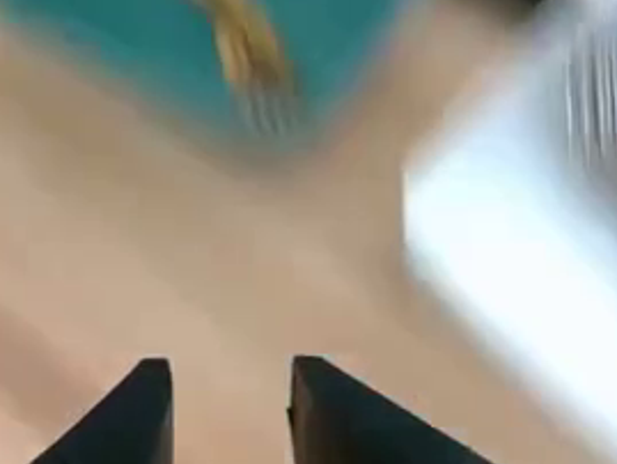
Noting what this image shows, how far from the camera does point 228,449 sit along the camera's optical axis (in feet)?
1.002

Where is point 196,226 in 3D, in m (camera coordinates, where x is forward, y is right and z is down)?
(0.327, -0.050, -0.003)

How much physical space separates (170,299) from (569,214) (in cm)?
16.7

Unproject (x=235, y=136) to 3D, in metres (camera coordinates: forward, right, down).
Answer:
(0.335, -0.034, -0.043)

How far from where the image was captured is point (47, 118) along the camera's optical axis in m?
0.337

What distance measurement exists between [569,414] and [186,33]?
0.229m

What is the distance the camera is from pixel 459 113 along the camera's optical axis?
13.44 inches

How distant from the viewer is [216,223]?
12.90 inches

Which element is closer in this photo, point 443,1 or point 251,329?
point 251,329

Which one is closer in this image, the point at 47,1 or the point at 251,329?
the point at 251,329

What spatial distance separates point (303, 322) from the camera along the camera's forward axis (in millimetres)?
319

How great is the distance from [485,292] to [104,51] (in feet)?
0.655

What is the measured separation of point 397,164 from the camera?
33.6 centimetres

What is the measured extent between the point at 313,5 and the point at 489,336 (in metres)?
0.164

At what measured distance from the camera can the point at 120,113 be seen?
0.338m

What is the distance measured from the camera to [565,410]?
31.0cm

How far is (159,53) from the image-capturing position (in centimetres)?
34.2

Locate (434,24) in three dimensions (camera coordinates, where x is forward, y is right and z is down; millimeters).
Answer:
(351, 54, -92)

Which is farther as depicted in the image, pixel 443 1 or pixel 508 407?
pixel 443 1

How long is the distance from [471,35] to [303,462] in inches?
11.26

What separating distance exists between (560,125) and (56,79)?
0.729 feet
